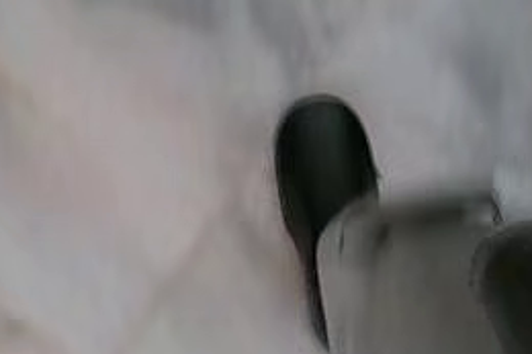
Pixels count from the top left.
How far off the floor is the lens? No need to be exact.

63 cm

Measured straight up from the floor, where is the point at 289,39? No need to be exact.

0 cm

